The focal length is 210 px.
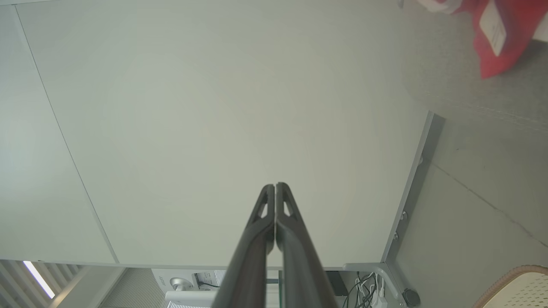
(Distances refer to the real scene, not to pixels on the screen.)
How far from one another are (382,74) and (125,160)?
845 mm

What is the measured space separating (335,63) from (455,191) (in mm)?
520

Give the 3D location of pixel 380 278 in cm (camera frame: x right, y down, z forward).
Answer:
(53.8, 54.3, 104.9)

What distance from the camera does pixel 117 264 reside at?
0.913m

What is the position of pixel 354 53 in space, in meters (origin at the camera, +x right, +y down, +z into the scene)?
(0.217, -0.319, 0.561)

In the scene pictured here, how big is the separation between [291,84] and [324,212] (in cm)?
46.8

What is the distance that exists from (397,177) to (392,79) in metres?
0.324

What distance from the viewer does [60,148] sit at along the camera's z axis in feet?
2.197

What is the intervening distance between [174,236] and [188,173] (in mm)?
305

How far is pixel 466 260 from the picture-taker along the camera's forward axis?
0.570 m

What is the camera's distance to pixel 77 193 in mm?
749

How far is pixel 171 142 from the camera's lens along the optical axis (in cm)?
67.2

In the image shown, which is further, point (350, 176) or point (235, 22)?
point (350, 176)

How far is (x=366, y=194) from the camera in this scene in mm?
751

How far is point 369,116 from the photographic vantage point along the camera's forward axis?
24.91 inches

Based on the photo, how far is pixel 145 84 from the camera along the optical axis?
59.6 cm

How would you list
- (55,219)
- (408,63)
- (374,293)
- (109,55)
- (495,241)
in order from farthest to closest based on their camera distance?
(374,293), (55,219), (109,55), (495,241), (408,63)

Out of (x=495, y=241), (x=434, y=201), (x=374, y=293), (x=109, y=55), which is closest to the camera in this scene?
(x=495, y=241)

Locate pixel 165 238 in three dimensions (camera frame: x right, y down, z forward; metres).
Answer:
(-0.442, 0.272, 0.847)

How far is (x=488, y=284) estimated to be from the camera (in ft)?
1.639

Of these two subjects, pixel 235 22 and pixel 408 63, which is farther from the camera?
pixel 235 22

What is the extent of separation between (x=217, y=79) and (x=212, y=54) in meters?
0.064

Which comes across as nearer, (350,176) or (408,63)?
(408,63)
